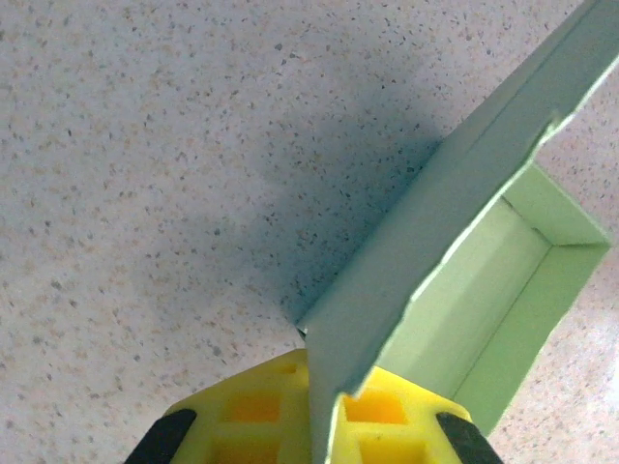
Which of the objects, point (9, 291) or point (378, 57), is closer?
point (9, 291)

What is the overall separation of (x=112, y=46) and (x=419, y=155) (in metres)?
0.180

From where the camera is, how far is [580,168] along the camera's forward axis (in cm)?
27.0

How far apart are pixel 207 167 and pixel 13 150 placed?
89mm

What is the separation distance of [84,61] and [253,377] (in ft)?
0.618

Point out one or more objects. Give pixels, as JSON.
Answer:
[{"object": "card", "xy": [406, 251]}]

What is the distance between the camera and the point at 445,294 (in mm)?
224

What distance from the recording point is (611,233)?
0.908ft

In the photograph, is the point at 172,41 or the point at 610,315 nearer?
the point at 172,41

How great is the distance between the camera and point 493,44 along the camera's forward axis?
25.2cm

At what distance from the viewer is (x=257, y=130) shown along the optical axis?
8.18 inches

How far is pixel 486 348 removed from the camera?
0.226 m

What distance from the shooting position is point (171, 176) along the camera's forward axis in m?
0.195

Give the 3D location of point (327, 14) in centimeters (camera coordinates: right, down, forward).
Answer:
(1.1, -12.8, 22.1)

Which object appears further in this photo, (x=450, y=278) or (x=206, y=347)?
(x=450, y=278)

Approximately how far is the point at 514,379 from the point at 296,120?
0.614 ft

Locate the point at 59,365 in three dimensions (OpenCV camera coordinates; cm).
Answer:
(-12.0, 6.5, 17.9)

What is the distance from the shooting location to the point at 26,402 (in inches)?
6.88
